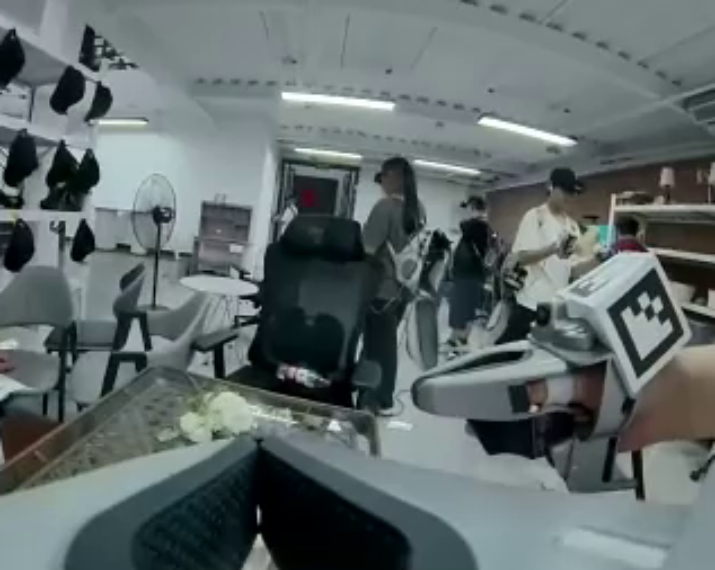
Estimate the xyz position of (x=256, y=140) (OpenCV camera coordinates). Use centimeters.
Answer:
(-154.6, -235.1, 501.7)

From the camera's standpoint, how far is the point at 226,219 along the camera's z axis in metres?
5.284

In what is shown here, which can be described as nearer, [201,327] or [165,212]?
[201,327]

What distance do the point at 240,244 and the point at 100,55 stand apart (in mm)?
3919

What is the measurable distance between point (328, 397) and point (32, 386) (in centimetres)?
114.2

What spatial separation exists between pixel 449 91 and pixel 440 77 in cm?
36.4

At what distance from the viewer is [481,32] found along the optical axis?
7.608 feet

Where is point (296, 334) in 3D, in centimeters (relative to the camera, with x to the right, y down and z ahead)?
(-25.4, 21.5, 143.4)

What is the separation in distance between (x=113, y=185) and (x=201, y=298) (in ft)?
16.665

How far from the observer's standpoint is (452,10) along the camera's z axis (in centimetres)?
222.1

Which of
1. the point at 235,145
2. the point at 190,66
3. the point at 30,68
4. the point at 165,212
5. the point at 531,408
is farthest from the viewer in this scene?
the point at 235,145

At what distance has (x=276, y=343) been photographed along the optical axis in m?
1.441

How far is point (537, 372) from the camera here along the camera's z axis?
22.1cm

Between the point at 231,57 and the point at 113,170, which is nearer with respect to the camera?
the point at 231,57

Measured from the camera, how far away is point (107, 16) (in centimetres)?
181.9

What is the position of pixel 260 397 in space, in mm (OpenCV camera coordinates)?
(-240, 297, 832)

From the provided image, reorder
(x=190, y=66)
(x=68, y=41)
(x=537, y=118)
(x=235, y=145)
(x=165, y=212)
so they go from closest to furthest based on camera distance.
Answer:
(x=68, y=41), (x=165, y=212), (x=190, y=66), (x=537, y=118), (x=235, y=145)

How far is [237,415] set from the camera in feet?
2.063

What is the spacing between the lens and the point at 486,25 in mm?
2274

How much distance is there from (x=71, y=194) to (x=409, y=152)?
5233 mm

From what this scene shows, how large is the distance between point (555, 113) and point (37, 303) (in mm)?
5505

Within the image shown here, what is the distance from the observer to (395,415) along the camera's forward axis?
2.297m

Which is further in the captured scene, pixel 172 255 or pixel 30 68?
pixel 172 255
